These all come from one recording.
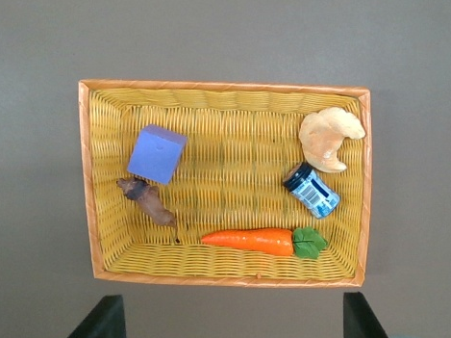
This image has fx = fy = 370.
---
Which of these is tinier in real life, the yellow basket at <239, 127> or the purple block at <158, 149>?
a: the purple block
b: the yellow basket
a: the purple block
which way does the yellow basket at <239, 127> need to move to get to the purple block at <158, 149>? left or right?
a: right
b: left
b: left
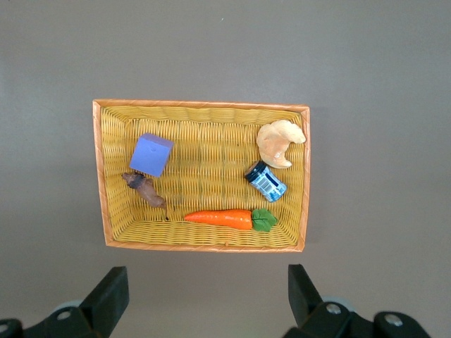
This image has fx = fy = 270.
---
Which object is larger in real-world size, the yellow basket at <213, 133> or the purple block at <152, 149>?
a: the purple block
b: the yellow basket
b: the yellow basket
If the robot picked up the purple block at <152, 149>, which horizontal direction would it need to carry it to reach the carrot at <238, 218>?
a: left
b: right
b: right
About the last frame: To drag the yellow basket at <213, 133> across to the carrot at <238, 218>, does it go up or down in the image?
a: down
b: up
a: down
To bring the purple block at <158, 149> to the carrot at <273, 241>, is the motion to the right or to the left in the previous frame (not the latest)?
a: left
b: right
b: right
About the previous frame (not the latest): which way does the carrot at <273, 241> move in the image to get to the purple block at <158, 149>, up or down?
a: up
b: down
a: up
